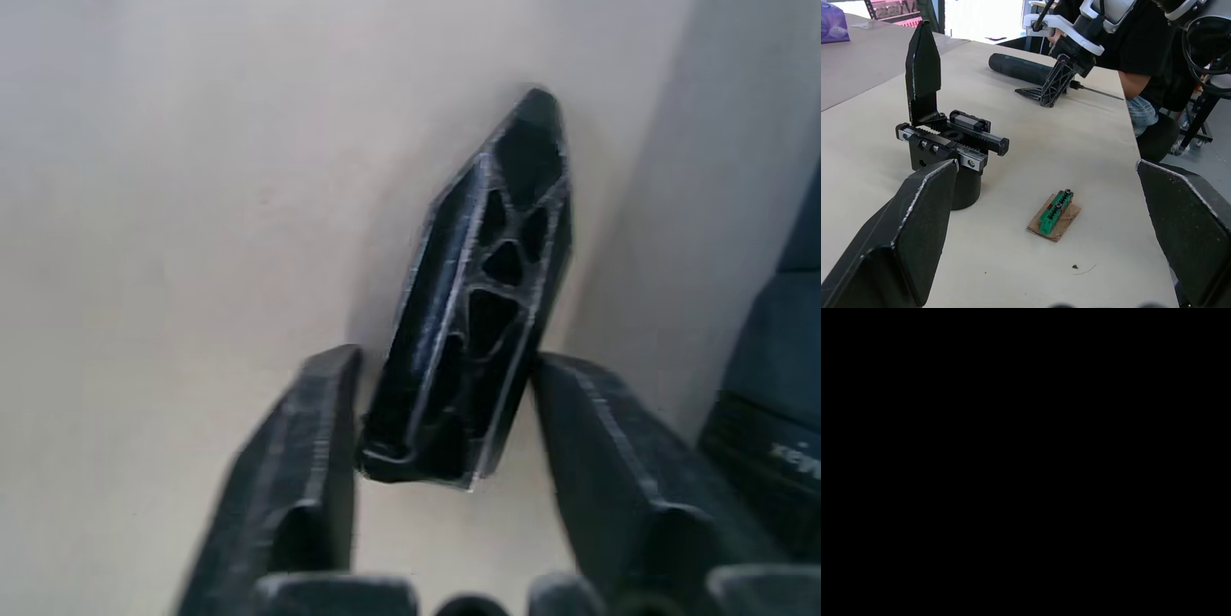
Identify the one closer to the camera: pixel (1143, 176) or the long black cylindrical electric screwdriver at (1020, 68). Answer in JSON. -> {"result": "pixel (1143, 176)"}
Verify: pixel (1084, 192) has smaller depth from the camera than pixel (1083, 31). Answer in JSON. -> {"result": true}
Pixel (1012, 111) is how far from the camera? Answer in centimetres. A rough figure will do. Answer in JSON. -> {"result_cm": 39}
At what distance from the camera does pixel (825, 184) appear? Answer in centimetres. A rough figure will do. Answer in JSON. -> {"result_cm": 23}
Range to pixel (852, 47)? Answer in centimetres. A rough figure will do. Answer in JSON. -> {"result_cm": 52}
